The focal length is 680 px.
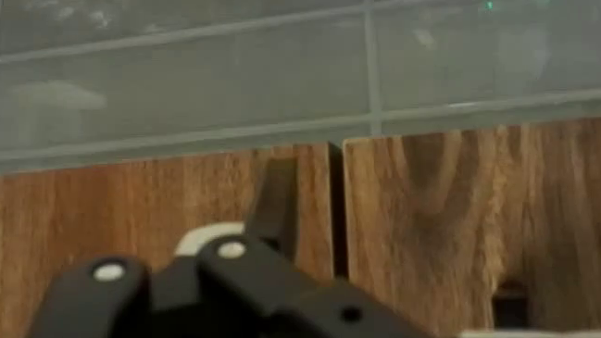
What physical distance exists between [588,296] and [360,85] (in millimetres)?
423

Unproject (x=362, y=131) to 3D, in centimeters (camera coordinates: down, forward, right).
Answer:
(-3.2, 58.3, 5.4)

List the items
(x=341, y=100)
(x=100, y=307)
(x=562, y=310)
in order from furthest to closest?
1. (x=341, y=100)
2. (x=562, y=310)
3. (x=100, y=307)

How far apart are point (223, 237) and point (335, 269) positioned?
9.4 centimetres

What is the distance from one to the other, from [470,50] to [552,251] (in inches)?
15.58

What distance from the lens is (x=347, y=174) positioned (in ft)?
0.695

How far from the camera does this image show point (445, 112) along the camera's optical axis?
1.826ft

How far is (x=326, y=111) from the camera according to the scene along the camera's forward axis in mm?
599

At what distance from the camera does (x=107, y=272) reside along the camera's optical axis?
0.360ft

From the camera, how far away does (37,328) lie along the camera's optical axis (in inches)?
3.92

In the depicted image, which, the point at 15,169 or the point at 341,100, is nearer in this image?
the point at 341,100

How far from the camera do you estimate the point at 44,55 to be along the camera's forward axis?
2.413ft

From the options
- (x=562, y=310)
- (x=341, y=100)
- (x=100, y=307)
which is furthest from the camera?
(x=341, y=100)

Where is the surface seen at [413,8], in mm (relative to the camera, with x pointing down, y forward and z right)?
(-140, 581, 99)

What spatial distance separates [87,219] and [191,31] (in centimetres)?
45.4

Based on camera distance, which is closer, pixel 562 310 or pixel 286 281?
pixel 286 281

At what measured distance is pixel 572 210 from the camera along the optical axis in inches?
7.34

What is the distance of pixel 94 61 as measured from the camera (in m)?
0.709

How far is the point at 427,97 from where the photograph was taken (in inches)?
22.23

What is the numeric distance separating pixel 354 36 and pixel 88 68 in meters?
0.288

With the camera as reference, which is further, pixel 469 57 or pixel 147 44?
pixel 147 44

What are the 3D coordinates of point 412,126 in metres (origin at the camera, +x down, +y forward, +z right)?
(-0.036, 0.566, 0.095)

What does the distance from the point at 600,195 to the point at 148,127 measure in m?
0.539
